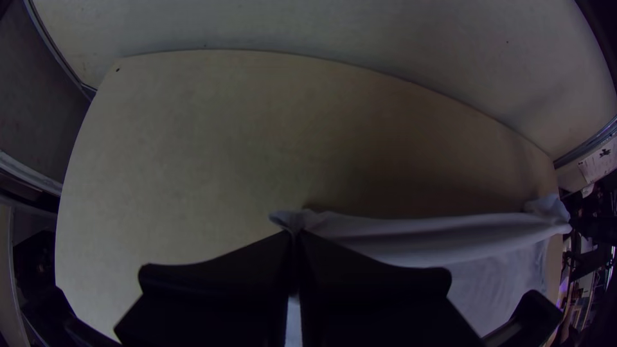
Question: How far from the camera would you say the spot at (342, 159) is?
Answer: Roughly 9.1 in

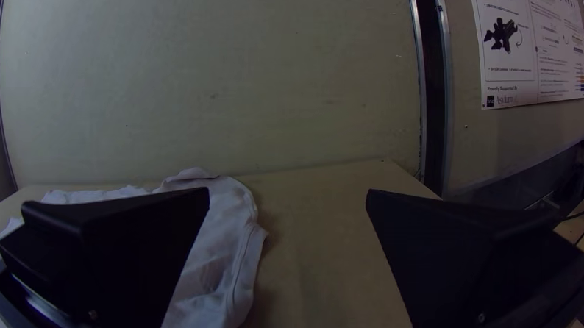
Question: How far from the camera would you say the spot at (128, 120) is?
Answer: Roughly 21.0 in

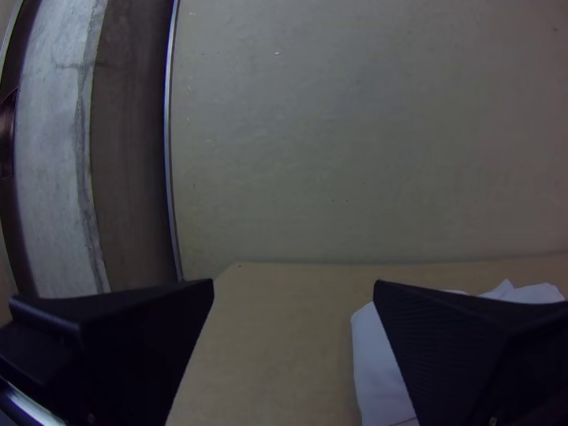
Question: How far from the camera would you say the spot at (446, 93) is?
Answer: Roughly 18.6 in

